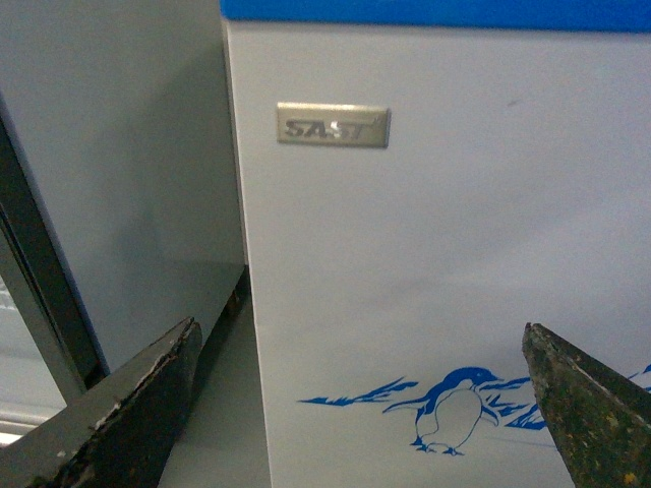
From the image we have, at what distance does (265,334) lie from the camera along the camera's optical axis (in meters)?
0.350

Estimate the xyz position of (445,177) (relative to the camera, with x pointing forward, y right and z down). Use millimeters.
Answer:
(248, 73, -44)

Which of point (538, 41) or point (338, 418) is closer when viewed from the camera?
point (538, 41)

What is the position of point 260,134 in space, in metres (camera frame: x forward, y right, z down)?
(0.247, -0.039, -0.070)

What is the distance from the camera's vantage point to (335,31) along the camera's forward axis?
0.211 m

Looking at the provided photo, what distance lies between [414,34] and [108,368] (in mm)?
536

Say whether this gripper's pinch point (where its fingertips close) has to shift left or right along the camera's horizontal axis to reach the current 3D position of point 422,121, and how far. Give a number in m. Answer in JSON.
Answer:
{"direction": "right", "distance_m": 0.047}

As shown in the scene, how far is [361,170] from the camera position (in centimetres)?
25.2

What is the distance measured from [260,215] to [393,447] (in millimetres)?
275

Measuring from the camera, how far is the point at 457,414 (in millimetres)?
367

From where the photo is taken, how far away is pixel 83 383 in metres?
0.496

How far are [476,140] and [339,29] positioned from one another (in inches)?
3.85

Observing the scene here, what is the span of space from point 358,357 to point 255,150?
19.3cm

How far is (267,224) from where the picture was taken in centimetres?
28.8

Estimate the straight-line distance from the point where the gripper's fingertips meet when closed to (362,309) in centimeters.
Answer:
22.0

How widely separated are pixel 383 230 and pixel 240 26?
0.489ft

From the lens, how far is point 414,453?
40.3 centimetres

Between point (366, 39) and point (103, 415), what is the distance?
0.208 meters

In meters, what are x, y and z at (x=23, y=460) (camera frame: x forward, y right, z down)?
(0.058, -0.043, 0.030)

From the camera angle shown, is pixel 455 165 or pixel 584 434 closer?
pixel 584 434

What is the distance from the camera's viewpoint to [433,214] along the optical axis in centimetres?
26.4

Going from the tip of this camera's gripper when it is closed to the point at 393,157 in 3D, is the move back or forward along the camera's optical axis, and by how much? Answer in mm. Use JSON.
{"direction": "forward", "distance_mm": 143}

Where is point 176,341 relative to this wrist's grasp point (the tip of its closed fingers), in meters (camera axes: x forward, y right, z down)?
(-0.015, -0.041, -0.002)

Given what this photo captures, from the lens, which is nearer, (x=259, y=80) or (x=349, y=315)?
(x=259, y=80)

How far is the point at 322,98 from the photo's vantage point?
230 mm

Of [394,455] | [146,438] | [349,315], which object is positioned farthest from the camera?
[394,455]

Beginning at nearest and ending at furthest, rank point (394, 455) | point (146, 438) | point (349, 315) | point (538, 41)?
point (146, 438)
point (538, 41)
point (349, 315)
point (394, 455)
